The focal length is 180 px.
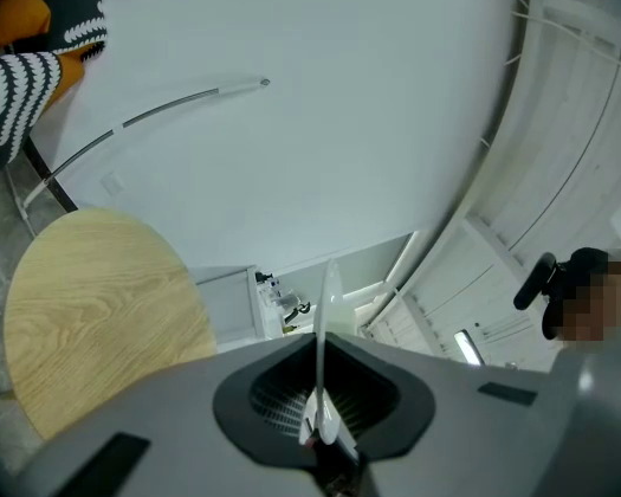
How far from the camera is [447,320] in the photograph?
1.985 meters

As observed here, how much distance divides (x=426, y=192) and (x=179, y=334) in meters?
1.631

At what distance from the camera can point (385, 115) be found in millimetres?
679

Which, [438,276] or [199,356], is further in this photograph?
[438,276]

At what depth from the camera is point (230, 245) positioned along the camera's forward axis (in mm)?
1008

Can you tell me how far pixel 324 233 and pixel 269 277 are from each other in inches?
19.57

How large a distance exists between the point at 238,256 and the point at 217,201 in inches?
16.44

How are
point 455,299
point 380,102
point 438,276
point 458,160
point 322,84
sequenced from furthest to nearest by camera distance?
1. point 438,276
2. point 455,299
3. point 458,160
4. point 380,102
5. point 322,84

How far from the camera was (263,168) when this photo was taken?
0.735m

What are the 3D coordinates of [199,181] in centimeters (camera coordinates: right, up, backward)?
(-48.1, 28.7, -67.6)

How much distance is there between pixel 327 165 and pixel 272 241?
564 millimetres

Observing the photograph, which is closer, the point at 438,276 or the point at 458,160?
the point at 458,160

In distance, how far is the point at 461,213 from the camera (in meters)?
1.327

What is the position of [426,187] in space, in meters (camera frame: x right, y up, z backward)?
(0.871, 0.464, -1.150)

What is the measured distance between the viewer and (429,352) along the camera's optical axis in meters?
2.229

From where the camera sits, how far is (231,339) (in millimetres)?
933

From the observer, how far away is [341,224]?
1178 millimetres

